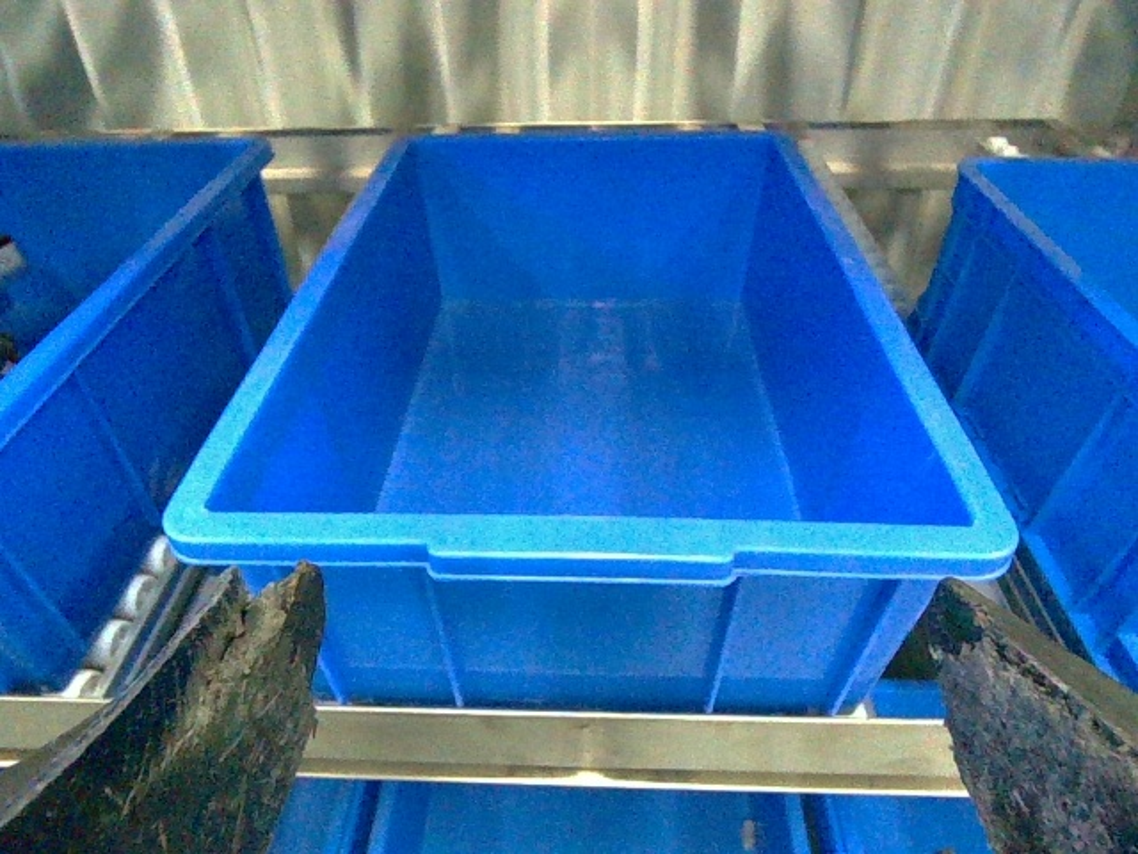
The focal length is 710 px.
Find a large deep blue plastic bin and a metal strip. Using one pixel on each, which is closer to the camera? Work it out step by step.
Large deep blue plastic bin: at (601, 431), depth ~ 59.4 cm
Metal strip: at (850, 765), depth ~ 37.1 cm
Compare the depths: 37.1 < 59.4
Closer to the camera: metal strip
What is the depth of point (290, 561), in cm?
27.9
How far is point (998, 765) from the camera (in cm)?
8.4
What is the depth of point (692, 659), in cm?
34.4
